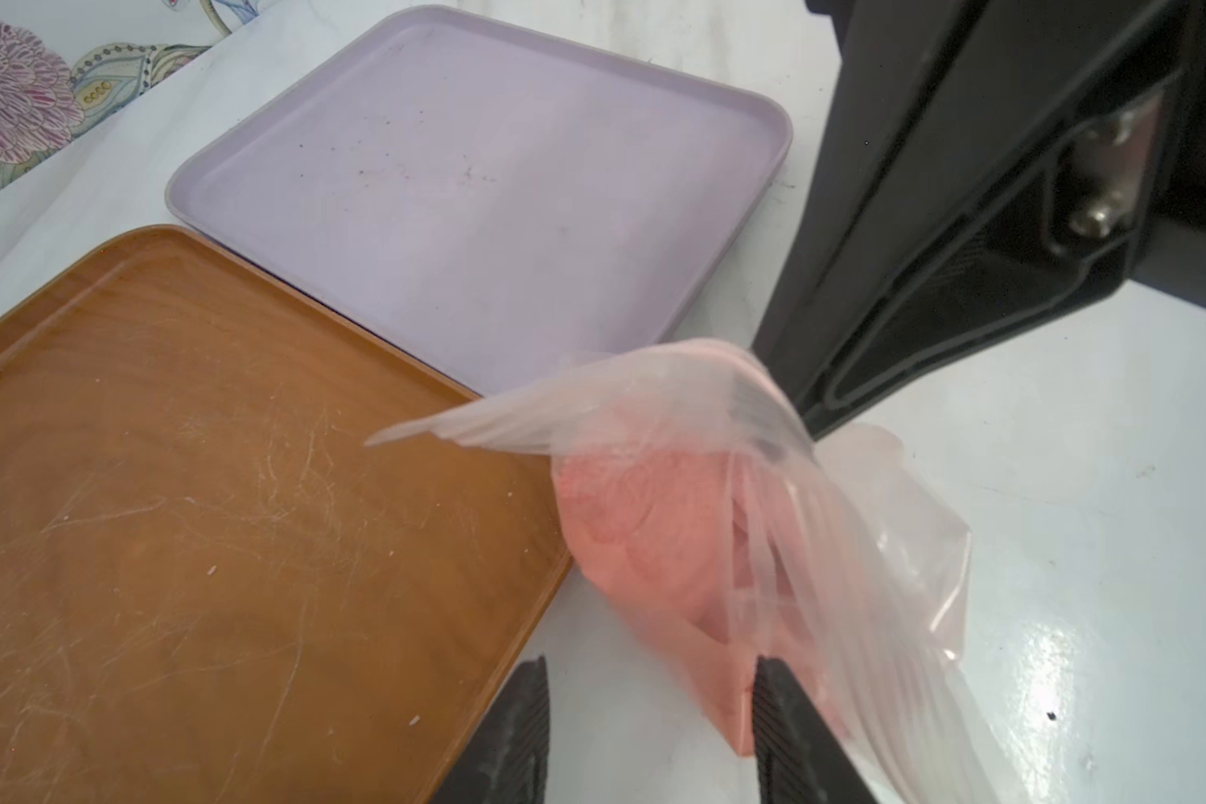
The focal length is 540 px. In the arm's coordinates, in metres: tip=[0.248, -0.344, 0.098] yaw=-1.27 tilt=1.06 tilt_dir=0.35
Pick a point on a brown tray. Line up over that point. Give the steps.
Brown tray: at (213, 610)
Going straight down, the gripper lands at: (675, 725)
Error right in the picture ≈ -0.165 m
Error up in the picture ≈ 0.033 m
Picture right, in the arm's axes = (cos(yaw), sin(yaw)) = (cos(-1.27), sin(-1.27)) = (0.296, -0.955)
Picture up, in the arm's axes = (-sin(yaw), cos(yaw)) = (0.955, 0.296)
Move = error right · picture right + error up · picture up = -0.165 · (0.296, -0.955) + 0.033 · (0.955, 0.296) = (-0.017, 0.167) m
Target = tip + move = (0.248, -0.344) + (-0.017, 0.167) = (0.231, -0.177) m
Distance to move = √((-0.017)² + 0.167²) = 0.168 m
Already lined up (within 0.02 m)? 0.168 ≥ 0.02, so no
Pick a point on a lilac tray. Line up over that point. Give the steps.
Lilac tray: at (503, 187)
Going straight down, the gripper lands at: (675, 725)
Error right in the picture ≈ -0.088 m
Error up in the picture ≈ 0.235 m
Picture right, in the arm's axes = (cos(yaw), sin(yaw)) = (cos(-1.27), sin(-1.27)) = (0.296, -0.955)
Picture up, in the arm's axes = (-sin(yaw), cos(yaw)) = (0.955, 0.296)
Move = error right · picture right + error up · picture up = -0.088 · (0.296, -0.955) + 0.235 · (0.955, 0.296) = (0.198, 0.154) m
Target = tip + move = (0.248, -0.344) + (0.198, 0.154) = (0.446, -0.190) m
Distance to move = √(0.198² + 0.154²) = 0.251 m
Already lined up (within 0.02 m)? 0.251 ≥ 0.02, so no
